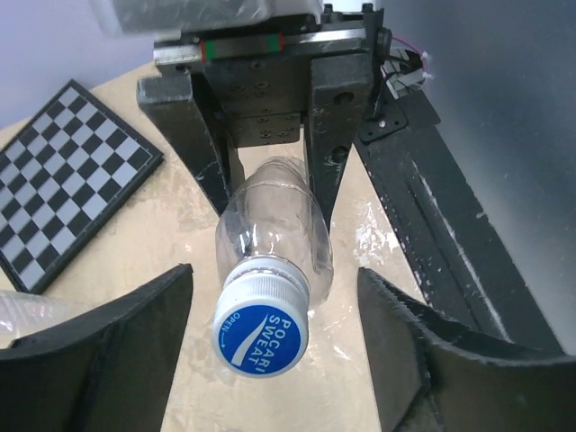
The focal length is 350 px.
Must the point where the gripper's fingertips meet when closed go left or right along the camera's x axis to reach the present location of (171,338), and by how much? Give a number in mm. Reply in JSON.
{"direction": "left", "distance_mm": 35}

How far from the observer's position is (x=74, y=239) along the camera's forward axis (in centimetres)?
55.8

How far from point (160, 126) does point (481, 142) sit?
0.457 m

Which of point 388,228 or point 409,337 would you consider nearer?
point 409,337

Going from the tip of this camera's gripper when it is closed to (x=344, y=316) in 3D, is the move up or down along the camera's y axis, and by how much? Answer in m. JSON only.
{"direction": "down", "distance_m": 0.099}

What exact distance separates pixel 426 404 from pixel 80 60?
822mm

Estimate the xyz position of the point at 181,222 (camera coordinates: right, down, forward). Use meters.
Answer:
(-0.175, 0.006, 0.547)

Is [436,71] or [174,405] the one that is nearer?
[174,405]

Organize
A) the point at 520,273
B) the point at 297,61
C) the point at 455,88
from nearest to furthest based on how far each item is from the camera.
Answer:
the point at 297,61 → the point at 520,273 → the point at 455,88

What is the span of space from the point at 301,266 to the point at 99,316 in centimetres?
7.1

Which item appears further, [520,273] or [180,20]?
[520,273]

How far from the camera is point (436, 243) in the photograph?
0.442 metres

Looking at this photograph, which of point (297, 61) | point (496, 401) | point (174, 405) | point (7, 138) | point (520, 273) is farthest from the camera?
point (7, 138)

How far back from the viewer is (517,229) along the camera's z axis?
0.422 metres

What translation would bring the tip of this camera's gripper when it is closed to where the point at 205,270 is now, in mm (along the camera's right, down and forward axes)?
(-120, 50, 361)

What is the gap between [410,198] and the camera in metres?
0.470

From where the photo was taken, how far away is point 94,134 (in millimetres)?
629

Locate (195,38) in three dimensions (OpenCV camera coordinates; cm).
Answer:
(-3.6, -6.6, 12.8)

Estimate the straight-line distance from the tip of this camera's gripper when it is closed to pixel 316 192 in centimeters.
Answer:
4.8

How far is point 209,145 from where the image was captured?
5.89 inches

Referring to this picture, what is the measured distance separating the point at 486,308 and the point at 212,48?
0.411m

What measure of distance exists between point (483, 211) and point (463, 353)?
42.7 cm

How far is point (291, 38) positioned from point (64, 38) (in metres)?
0.702

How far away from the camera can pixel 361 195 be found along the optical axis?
493 mm

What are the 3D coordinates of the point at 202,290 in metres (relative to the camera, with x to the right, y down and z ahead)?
(-0.131, 0.102, 0.500)

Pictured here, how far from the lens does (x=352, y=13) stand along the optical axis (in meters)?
0.392

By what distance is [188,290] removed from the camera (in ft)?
0.468
